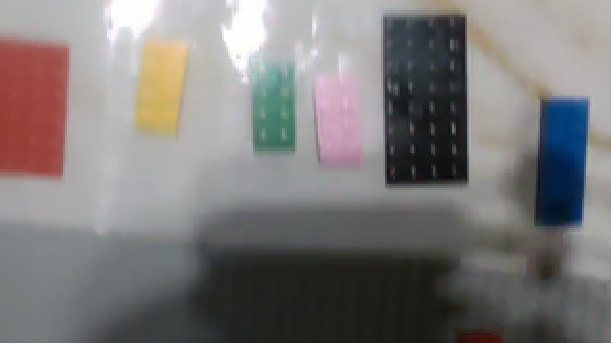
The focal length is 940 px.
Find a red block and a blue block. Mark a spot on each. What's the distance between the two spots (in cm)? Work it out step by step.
Red block: pixel (21, 65), depth ≈ 34.6 cm
Blue block: pixel (561, 170), depth ≈ 36.8 cm
Difference in the image plane ≈ 20.5 cm
Depth difference = 36.8 − 34.6 = 2.2 cm
Distance = √(difference in the image plane² + depth difference²) = √(20.5² + 2.2²) = 20.6 cm
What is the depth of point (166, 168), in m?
0.356
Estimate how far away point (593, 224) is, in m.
0.376
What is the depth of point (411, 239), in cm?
36.8
